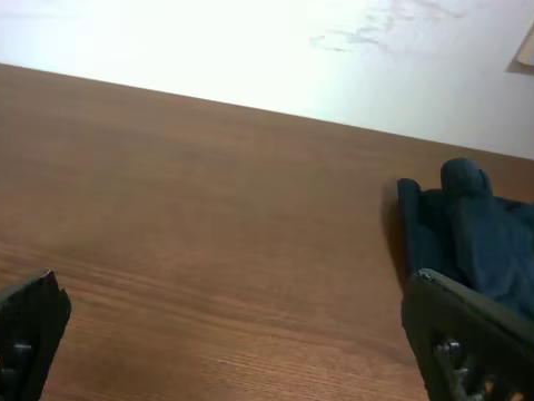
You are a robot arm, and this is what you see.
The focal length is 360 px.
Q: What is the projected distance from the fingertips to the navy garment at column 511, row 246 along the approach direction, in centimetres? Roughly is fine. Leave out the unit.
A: 18
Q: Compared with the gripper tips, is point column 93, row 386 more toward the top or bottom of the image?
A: bottom
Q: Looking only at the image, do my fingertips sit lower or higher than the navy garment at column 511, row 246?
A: lower
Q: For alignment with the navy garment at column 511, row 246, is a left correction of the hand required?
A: no
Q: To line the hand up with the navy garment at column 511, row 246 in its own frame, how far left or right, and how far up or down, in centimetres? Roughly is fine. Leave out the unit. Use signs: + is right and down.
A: 23, 9
